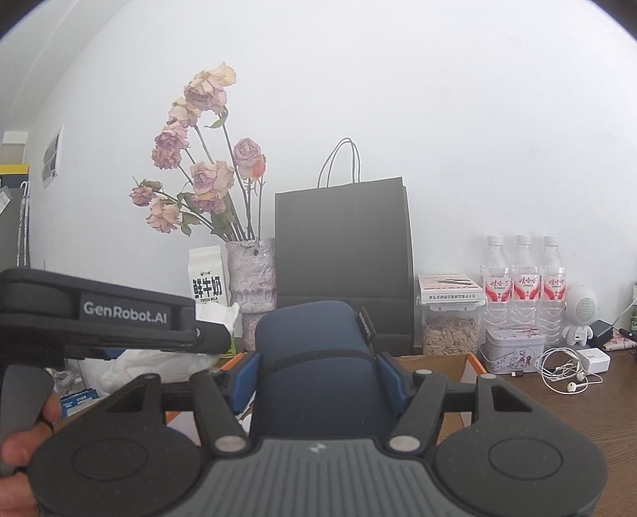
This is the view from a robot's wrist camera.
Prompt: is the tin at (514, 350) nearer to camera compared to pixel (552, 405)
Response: nope

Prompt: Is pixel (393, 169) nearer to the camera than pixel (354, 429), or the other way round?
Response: Looks like pixel (354, 429).

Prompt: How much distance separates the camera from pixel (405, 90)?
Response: It's 51.7 cm away.

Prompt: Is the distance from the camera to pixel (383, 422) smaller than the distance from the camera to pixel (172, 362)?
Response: yep

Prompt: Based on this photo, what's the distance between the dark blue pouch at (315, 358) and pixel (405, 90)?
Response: Close to 63.5 cm.

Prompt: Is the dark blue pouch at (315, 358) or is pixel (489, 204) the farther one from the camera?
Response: The more distant is pixel (489, 204).

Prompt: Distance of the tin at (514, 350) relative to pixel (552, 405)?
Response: About 12.7 cm, straight-line.

